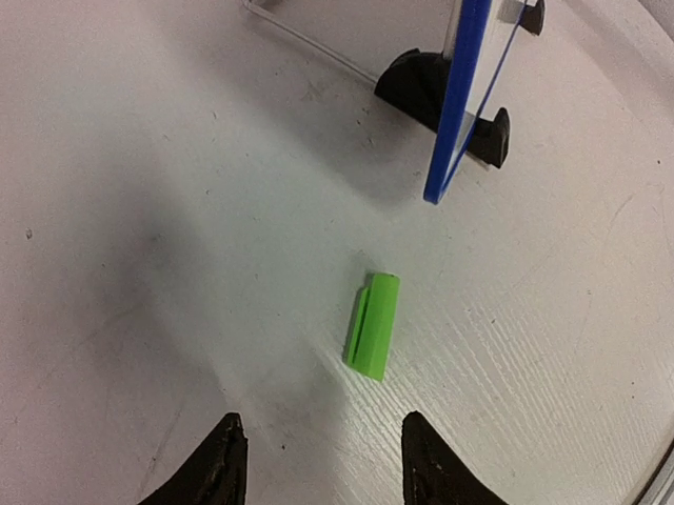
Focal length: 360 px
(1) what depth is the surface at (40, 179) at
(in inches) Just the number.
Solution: 5.5
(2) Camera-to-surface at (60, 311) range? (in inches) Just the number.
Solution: 5.0
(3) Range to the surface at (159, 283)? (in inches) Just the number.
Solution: 5.4
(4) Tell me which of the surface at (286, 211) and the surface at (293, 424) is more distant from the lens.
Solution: surface at (286, 211)
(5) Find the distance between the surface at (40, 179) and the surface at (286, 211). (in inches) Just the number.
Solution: 5.2
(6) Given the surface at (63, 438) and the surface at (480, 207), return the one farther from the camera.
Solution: surface at (480, 207)
